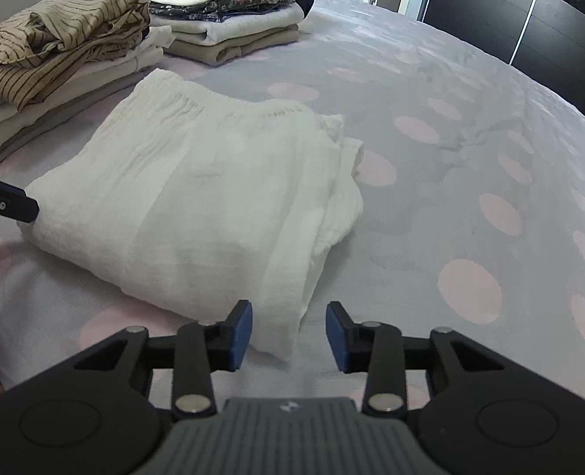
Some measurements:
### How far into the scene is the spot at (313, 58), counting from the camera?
564 mm

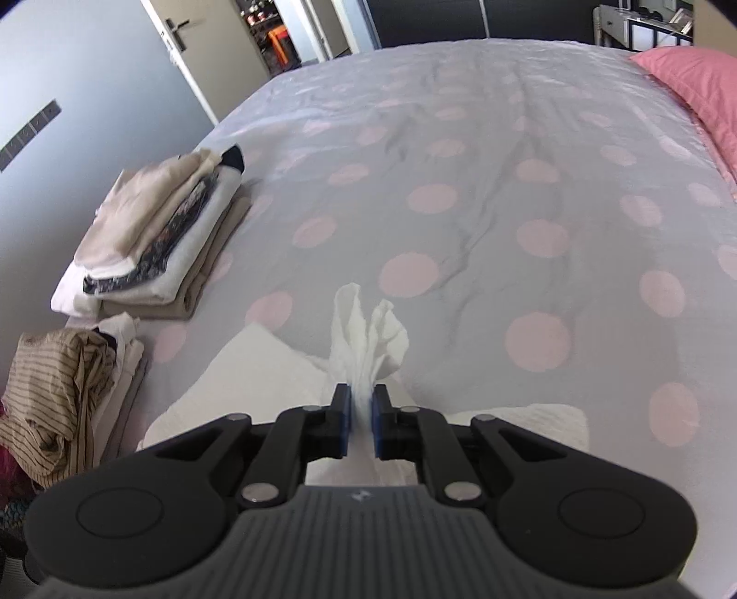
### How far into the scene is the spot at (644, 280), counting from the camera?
314 mm

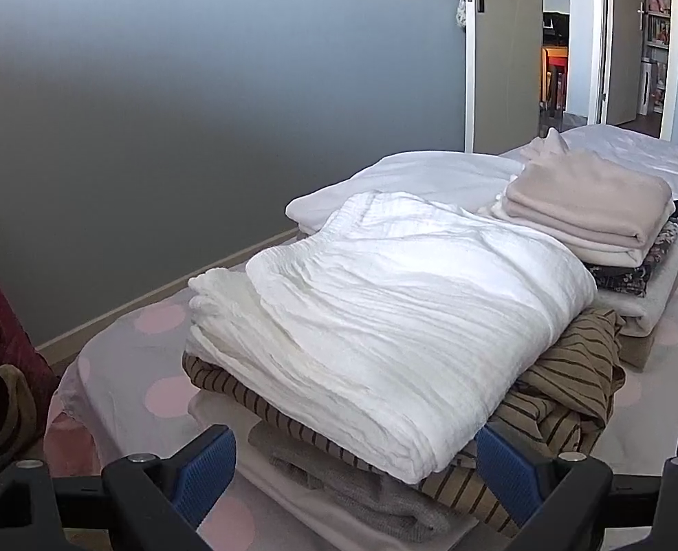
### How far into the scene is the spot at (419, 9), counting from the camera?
1828 mm

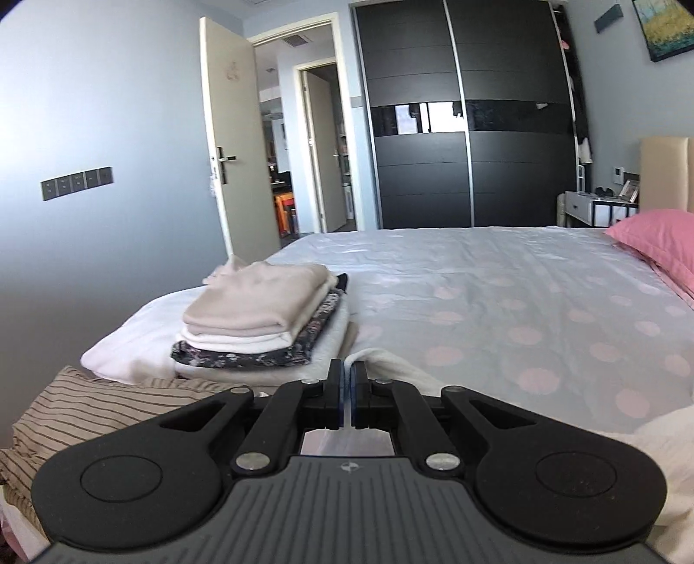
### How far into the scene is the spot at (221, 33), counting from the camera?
1729 mm

